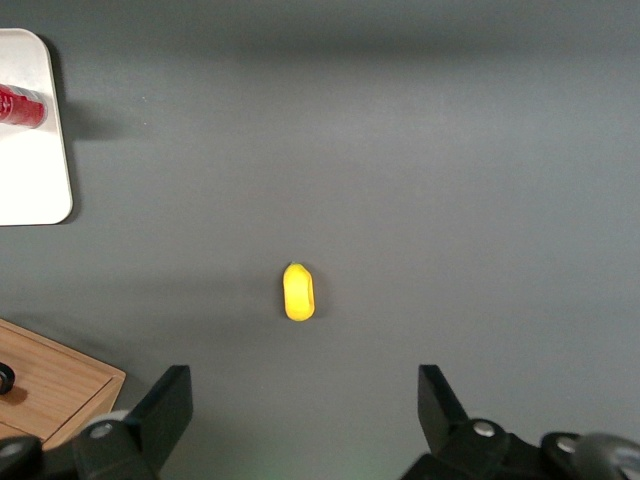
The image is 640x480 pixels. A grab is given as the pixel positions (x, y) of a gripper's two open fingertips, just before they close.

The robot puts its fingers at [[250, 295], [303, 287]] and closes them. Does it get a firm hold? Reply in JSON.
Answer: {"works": false, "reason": "finger_hits_object"}

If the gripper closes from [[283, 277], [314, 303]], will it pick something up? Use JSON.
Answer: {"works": false, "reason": "too_narrow"}

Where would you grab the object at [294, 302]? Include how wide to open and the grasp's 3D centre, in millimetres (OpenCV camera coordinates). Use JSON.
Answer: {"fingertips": [[279, 291], [319, 289]], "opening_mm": 61, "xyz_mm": [-38, 75, 577]}

